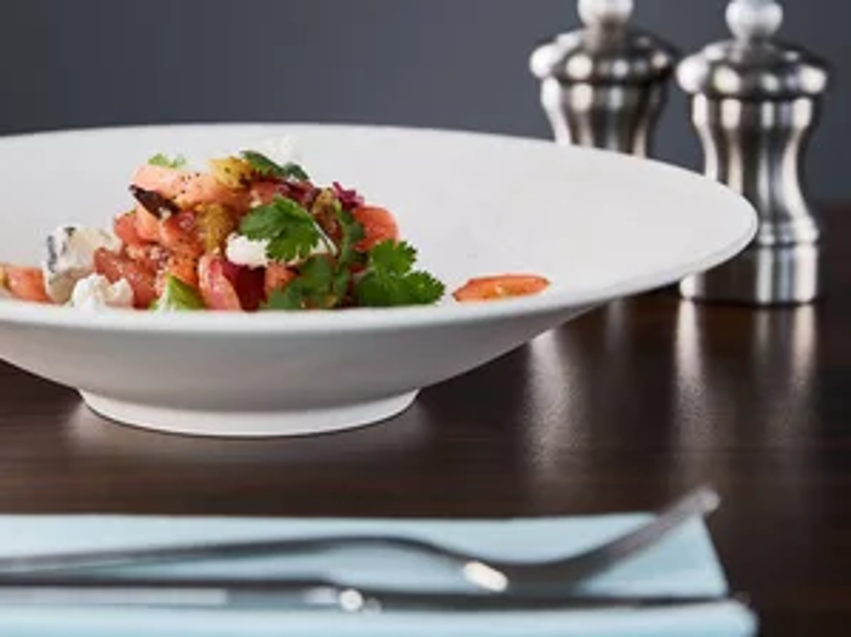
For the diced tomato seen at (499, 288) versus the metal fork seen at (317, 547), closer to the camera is the metal fork.
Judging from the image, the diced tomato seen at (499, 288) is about 3 cm long.
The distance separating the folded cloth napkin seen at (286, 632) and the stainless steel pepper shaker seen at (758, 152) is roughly 39 cm.
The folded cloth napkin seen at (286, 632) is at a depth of 85 cm.
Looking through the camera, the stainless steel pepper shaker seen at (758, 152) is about 120 cm away.
